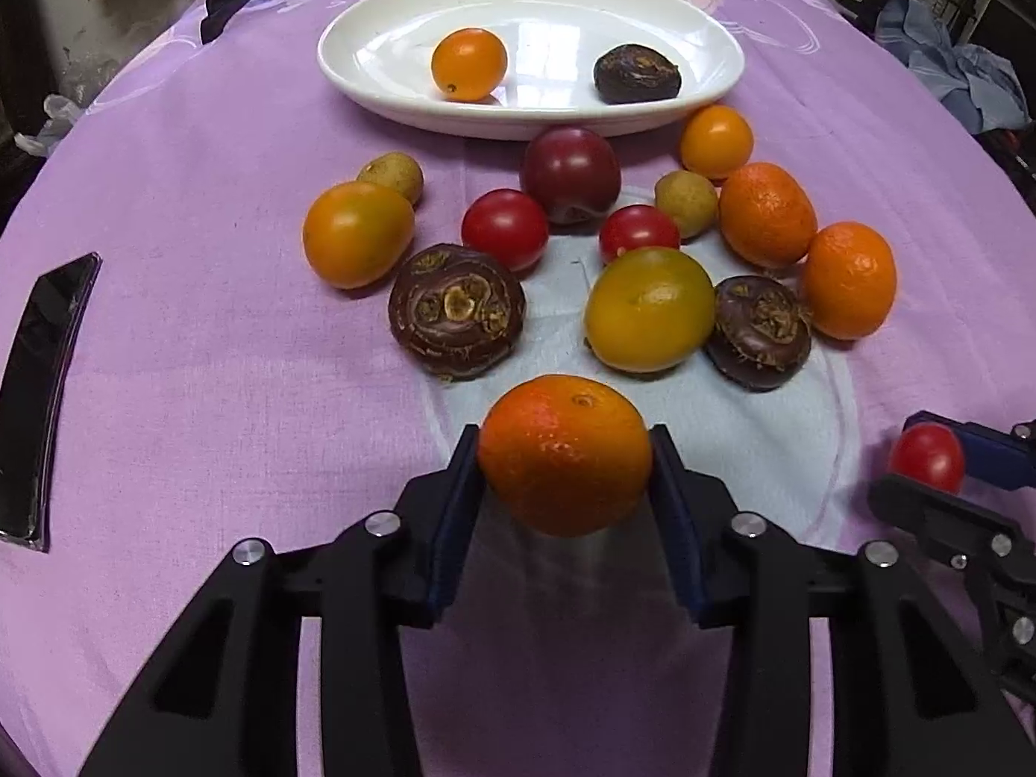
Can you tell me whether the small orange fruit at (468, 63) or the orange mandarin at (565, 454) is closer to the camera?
The orange mandarin.
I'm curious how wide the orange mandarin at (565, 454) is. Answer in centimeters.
Approx. 3.9 cm.
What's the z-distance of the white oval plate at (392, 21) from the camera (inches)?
Approx. 10.1 in.
